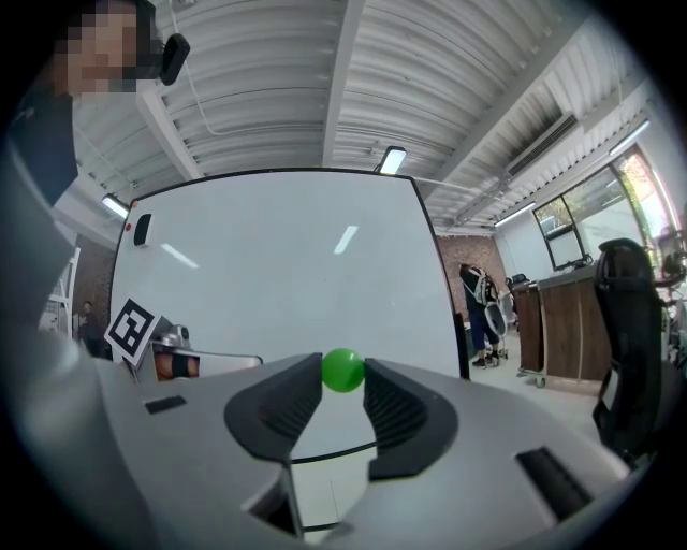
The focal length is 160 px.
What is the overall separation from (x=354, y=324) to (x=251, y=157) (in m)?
2.043

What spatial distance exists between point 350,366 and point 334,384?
0.017 m

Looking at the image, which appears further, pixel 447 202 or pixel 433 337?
pixel 447 202

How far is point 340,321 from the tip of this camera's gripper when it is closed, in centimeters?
31.2

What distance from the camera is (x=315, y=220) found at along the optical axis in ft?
1.539

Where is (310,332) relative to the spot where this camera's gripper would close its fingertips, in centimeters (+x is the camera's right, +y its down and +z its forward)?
(-7.2, 9.7, 28.0)

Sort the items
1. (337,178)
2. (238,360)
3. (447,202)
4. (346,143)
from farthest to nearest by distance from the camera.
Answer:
1. (447,202)
2. (346,143)
3. (337,178)
4. (238,360)

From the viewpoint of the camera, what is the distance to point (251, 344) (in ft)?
1.139

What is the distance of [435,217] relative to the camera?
325.5 cm

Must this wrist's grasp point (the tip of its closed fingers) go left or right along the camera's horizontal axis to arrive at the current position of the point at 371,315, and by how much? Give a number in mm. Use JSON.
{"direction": "right", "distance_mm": 87}

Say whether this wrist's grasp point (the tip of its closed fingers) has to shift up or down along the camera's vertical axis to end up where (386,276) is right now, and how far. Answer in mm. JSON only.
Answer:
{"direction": "up", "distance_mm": 40}

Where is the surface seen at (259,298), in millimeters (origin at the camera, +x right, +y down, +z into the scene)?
(-210, 65, 380)

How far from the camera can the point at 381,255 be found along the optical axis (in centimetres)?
48.5

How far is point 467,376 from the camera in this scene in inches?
17.19

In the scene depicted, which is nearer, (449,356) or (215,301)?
(215,301)

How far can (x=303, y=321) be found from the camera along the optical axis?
38.9 centimetres

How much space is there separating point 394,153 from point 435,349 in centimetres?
159.0

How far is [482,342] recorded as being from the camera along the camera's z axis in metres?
1.871

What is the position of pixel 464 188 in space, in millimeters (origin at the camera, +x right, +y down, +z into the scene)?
(2000, -1378, 2125)

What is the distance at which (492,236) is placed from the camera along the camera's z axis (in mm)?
3789

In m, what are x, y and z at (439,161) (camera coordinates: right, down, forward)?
(1.361, -1.554, 1.817)

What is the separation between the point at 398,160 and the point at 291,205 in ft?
4.700

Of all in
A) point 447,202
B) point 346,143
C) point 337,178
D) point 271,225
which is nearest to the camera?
point 271,225

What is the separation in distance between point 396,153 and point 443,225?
2.789 m

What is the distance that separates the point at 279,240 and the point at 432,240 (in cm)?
51.8

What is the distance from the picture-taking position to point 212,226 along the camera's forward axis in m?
0.397

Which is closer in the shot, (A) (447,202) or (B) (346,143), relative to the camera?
(B) (346,143)
